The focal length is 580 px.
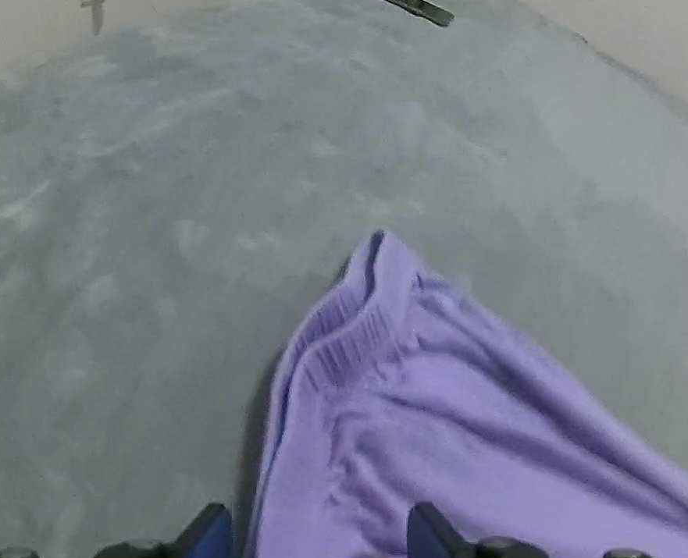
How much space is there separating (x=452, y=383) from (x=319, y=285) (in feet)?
0.25

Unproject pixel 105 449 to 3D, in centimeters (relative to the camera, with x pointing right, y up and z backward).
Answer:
(-7.7, -5.3, -17.1)

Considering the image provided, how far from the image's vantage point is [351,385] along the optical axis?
0.724 feet

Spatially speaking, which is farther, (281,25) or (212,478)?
(281,25)

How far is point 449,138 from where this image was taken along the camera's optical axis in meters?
0.45

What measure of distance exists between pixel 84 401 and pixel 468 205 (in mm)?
273

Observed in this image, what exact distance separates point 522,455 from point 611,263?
0.22m

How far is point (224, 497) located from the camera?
0.17 meters

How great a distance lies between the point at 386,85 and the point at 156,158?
264 mm

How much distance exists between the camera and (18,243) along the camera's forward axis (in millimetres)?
222

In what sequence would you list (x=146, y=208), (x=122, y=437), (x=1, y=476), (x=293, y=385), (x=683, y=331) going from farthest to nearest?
(x=683, y=331) > (x=146, y=208) > (x=293, y=385) > (x=122, y=437) > (x=1, y=476)

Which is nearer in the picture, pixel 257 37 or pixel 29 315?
pixel 29 315

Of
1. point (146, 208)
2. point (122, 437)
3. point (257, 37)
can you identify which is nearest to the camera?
point (122, 437)

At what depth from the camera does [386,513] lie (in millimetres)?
183

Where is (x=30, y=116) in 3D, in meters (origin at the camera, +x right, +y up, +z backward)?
(-0.179, 0.102, -0.295)

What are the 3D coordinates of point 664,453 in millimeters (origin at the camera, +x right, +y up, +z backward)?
(167, -83, -258)

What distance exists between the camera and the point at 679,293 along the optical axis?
399 millimetres

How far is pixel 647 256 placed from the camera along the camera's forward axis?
0.42 meters

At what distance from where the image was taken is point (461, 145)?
45.1 cm

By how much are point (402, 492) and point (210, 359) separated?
3.41 inches

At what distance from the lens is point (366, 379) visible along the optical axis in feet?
0.74

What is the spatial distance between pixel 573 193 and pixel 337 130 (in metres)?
0.21

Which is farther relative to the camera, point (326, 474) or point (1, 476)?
point (326, 474)
